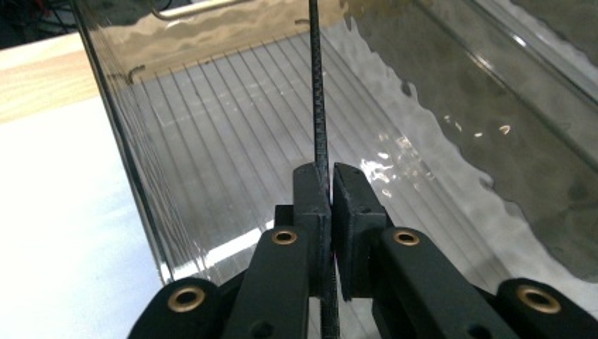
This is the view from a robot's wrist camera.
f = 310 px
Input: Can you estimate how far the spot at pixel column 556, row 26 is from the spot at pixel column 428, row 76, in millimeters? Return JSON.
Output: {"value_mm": 188}
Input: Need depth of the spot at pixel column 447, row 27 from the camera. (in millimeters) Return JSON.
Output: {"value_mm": 149}
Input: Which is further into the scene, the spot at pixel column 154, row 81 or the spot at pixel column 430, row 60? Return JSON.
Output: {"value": "spot at pixel column 154, row 81"}
